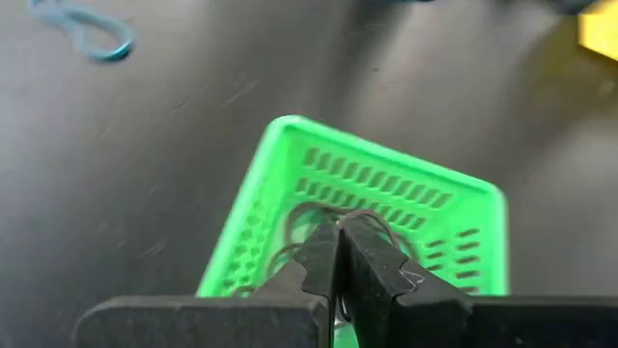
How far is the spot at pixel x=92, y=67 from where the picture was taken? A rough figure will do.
Roughly 19 cm from the viewpoint.
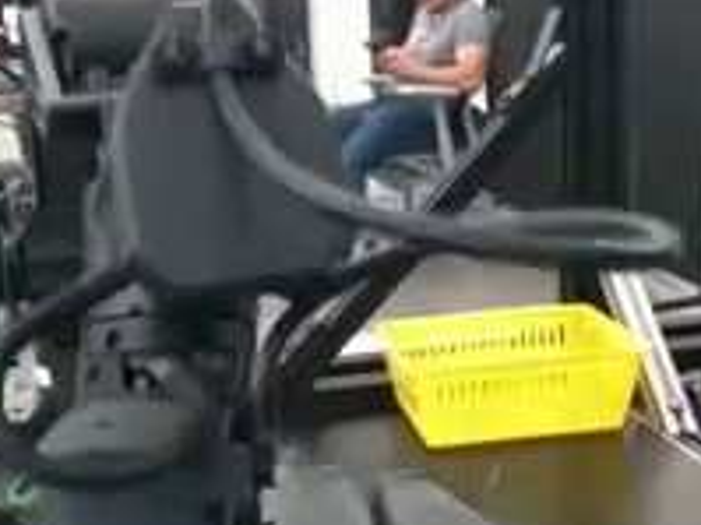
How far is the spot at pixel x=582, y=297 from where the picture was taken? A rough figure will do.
Roughly 83 cm from the viewpoint.
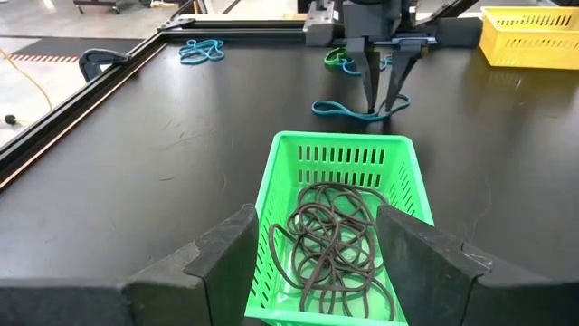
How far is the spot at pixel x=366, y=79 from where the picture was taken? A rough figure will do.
Roughly 34 cm from the viewpoint.
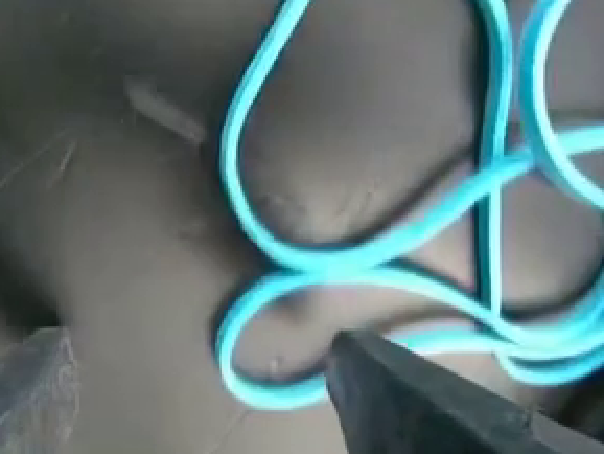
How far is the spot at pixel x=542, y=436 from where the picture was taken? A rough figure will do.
Roughly 8 cm from the viewpoint.
